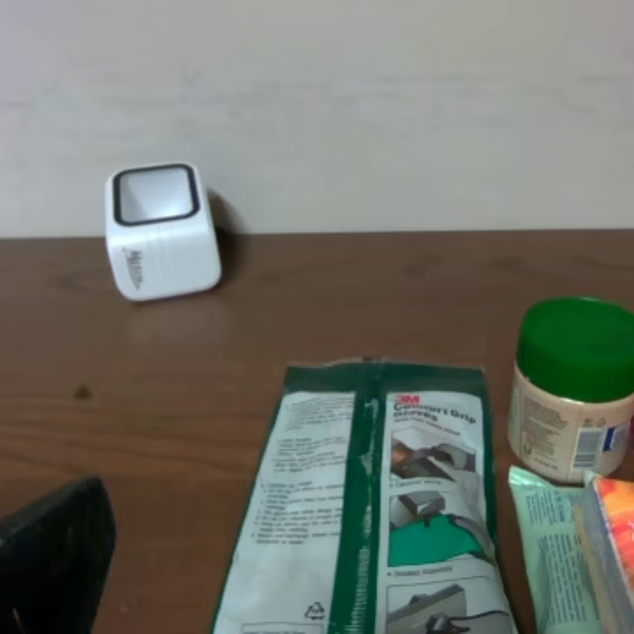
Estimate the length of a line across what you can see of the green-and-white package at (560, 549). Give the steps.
True span ≈ 2.7 cm
Edges: (524, 554), (581, 547)
Apparent span = sqrt((581 - 524)^2 + (554 - 547)^2) = 57 px
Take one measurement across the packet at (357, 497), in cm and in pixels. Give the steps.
True span ≈ 12.7 cm
Edges: (250, 497), (492, 497)
Apparent span = 492 - 250 = 242 px
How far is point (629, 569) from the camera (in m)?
0.22
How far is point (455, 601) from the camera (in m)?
0.24
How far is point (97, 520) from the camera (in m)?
0.09
